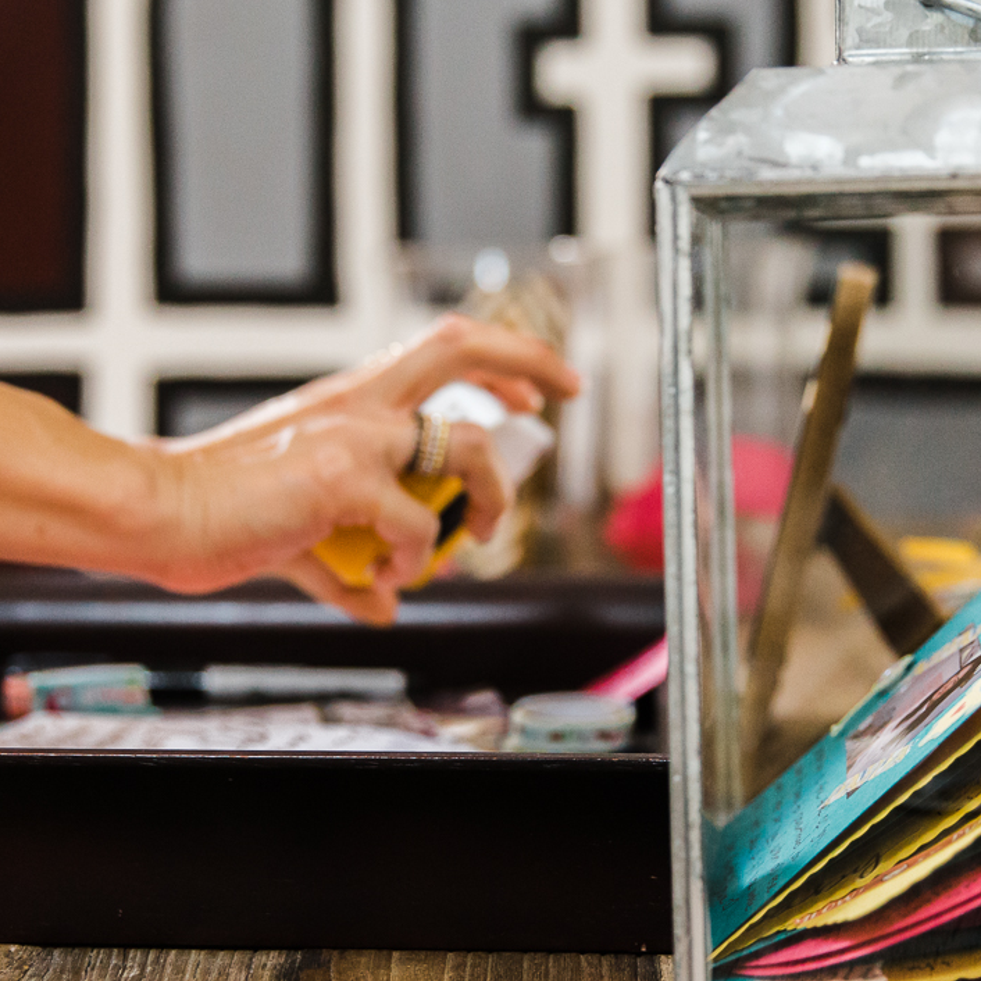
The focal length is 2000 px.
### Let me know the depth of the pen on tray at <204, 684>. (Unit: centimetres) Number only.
83.4

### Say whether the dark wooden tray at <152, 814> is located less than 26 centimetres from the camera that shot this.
nope

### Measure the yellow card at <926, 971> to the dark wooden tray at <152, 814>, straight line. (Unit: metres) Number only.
0.222

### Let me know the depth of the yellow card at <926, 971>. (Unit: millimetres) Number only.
522

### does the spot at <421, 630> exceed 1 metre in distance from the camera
nope

